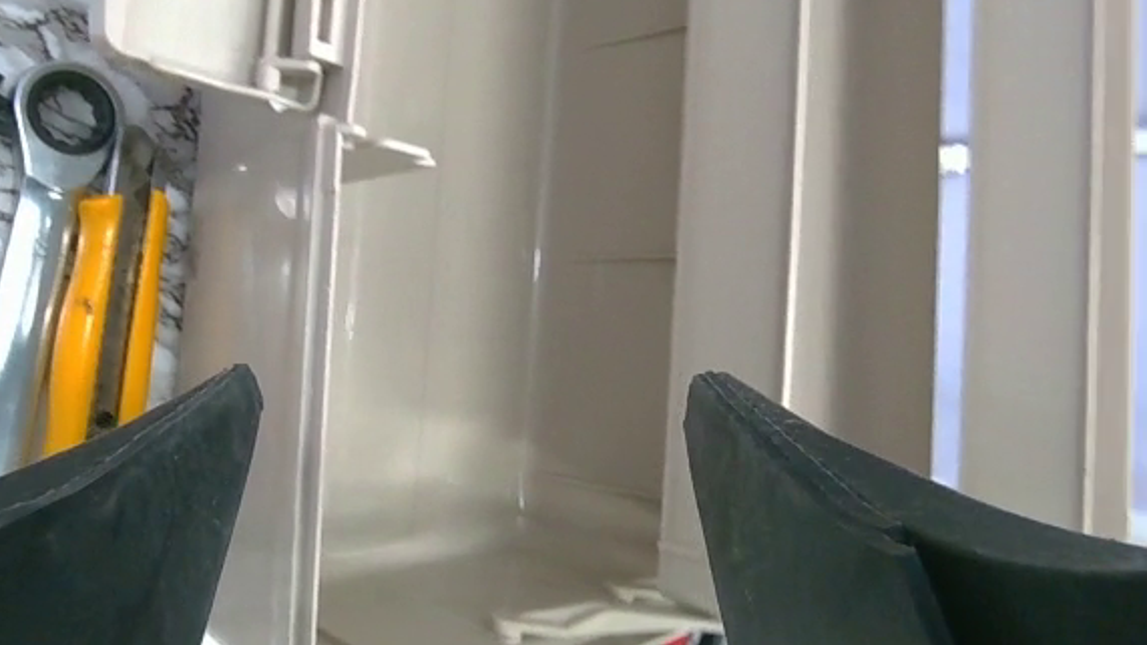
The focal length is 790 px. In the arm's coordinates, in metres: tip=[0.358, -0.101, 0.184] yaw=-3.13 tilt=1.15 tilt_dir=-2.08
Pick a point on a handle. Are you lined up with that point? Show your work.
Handle: at (77, 338)
Spot straight below the gripper: (297, 378)
Error right in the picture ≈ -0.019 m
Error up in the picture ≈ 0.009 m
Picture right, in the arm's axes = (cos(yaw), sin(yaw)) = (cos(-3.13), sin(-3.13)) = (-1.000, -0.012)
Picture up, in the arm's axes = (-sin(yaw), cos(yaw)) = (0.012, -1.000)
Move = error right · picture right + error up · picture up = -0.019 · (-1.000, -0.012) + 0.009 · (0.012, -1.000) = (0.019, -0.009) m
New position = tip + move = (0.358, -0.101) + (0.019, -0.009) = (0.377, -0.110) m
Length of the move = √(0.019² + (-0.009)²) = 0.021 m
Lined up (within 0.02 m)? 0.021 ≥ 0.02, so no
